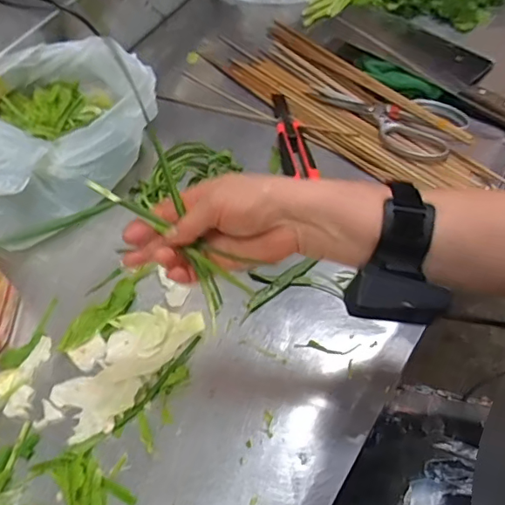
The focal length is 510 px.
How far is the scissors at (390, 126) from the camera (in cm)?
70.0
